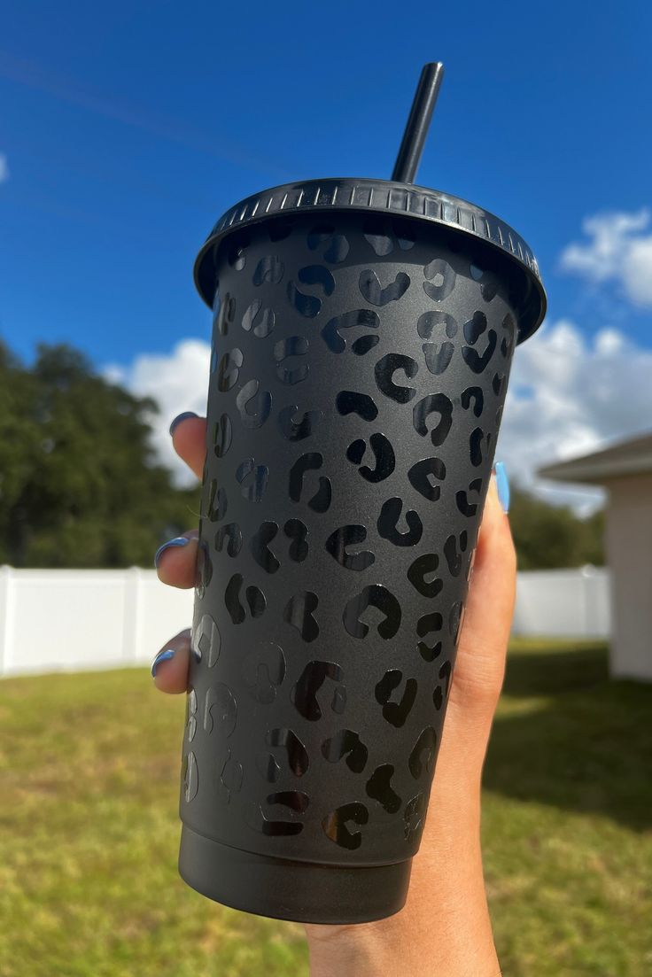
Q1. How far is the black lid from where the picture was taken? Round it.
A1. about 0.29m

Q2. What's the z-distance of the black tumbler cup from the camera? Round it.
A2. about 0.29m

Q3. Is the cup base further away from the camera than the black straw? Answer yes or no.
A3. no

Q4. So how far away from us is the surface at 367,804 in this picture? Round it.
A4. about 0.29m

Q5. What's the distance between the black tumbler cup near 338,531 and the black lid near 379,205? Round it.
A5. about 0.09m

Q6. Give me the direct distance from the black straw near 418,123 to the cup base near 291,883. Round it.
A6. about 0.23m

